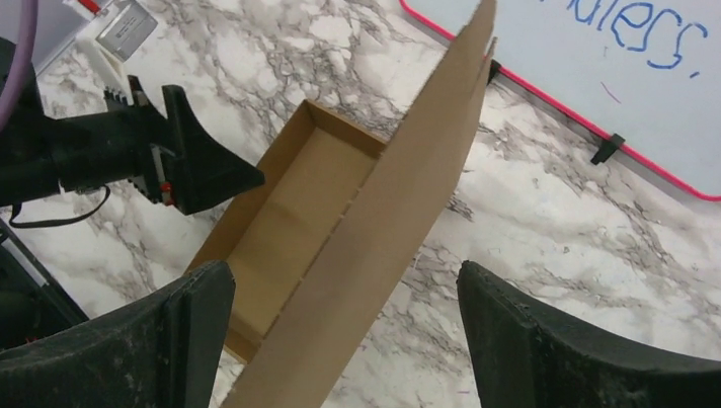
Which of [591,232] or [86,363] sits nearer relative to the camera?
[86,363]

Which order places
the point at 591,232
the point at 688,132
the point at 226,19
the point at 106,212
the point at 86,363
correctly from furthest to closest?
the point at 226,19, the point at 106,212, the point at 591,232, the point at 688,132, the point at 86,363

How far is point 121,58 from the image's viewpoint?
0.33 m

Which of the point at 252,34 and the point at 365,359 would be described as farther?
the point at 252,34

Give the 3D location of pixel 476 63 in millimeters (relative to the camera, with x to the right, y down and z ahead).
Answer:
(72, -87, 273)

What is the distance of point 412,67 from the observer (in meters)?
0.53

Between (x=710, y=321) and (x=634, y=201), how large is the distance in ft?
0.46

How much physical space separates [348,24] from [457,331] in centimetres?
39.0

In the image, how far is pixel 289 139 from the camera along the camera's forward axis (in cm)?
48.9

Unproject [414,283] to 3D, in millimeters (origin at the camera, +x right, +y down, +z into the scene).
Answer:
(59, 87, 478)

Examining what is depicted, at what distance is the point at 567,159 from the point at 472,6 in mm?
200

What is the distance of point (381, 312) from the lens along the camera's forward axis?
477mm

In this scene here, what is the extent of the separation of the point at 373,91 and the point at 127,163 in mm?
292

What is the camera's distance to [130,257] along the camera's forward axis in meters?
0.52

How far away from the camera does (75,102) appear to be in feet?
1.87

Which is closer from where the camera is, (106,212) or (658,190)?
(658,190)

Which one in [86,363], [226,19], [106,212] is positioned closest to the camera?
[86,363]

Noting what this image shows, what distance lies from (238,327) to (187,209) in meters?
0.19

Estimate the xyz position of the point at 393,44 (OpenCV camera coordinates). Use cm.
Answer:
(4.0, -19.6, 54.3)

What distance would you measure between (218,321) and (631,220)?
47.6 cm

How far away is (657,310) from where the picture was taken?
44.8 cm

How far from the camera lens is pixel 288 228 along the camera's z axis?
0.50 meters

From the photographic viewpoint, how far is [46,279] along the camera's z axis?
0.52 m
